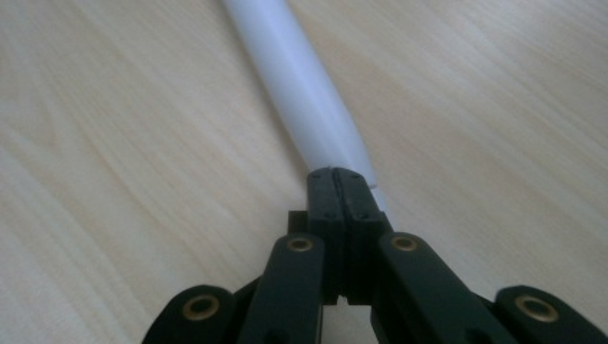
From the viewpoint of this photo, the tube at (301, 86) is 111 mm away.
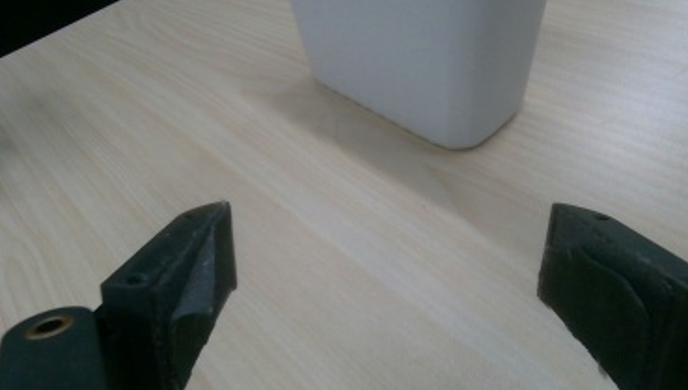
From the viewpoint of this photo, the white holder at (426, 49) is 185 mm away.
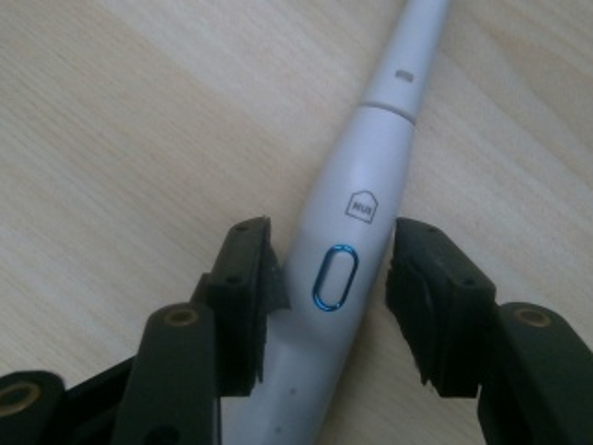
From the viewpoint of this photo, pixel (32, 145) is 125 mm away.
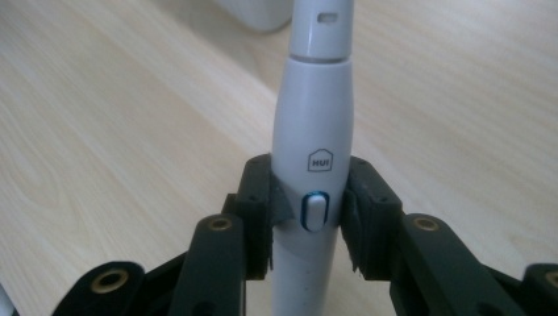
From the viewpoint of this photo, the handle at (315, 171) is 82 mm away.
